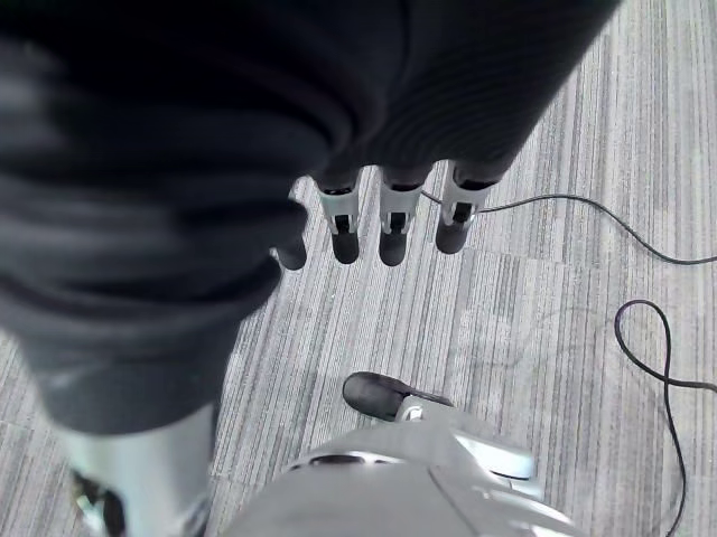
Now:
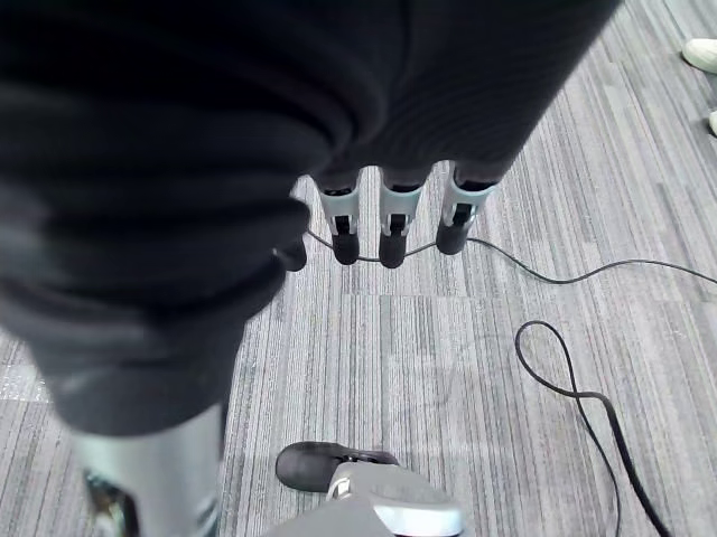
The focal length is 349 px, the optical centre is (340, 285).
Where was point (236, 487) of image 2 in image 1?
[307, 397]
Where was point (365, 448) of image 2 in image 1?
[426, 390]
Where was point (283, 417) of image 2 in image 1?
[354, 348]
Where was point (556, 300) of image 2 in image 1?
[667, 281]
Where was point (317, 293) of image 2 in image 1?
hidden
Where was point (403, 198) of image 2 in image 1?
on the gripper
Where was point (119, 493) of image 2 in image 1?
on the gripper
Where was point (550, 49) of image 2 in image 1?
on the gripper
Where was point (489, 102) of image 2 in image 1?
on the gripper
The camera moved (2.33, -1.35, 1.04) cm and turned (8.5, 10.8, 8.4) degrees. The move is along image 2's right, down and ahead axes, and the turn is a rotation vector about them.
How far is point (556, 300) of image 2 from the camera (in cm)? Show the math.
In image 1: (667, 281)
Lens distortion: small
With the camera's turn undone = (667, 281) rotated by (-8.5, -10.8, -8.4) degrees = (561, 293)
Disparity in y = 293 - 300 = -7 px, too small to triangulate
Depth by eye ≈ 70.6 cm
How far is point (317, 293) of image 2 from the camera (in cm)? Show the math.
In image 1: hidden, so can't triangulate
Depth by eye ≈ 68.9 cm
